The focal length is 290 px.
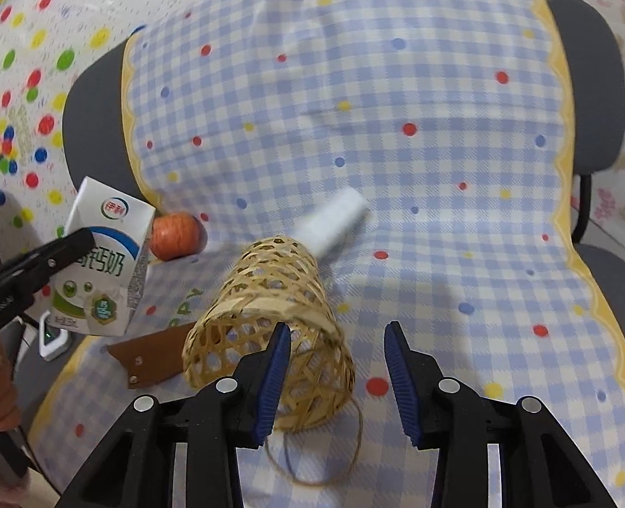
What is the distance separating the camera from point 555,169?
237 mm

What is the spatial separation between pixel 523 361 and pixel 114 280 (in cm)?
31.3

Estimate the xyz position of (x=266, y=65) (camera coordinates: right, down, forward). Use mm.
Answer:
(-55, -208, 264)

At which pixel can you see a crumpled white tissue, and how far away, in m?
(333,220), 0.318 m

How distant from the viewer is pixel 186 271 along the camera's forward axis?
0.340 meters

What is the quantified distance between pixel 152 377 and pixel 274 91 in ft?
1.011

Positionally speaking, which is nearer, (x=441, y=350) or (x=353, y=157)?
(x=441, y=350)

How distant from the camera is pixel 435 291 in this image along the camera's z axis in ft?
0.784

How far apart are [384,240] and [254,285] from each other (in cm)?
20.4

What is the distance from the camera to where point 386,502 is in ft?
0.359

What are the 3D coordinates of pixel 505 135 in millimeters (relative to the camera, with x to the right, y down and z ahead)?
(210, -134, 244)

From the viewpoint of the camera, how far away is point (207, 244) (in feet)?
1.360

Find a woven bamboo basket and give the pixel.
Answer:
[268, 329]

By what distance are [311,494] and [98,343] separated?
297 millimetres

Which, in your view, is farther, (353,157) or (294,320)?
(353,157)

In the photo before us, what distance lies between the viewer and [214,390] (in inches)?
2.91

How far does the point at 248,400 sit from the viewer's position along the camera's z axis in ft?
0.242

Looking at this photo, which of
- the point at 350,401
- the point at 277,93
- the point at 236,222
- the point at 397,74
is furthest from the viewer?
the point at 236,222

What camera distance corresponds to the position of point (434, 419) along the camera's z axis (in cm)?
6.4
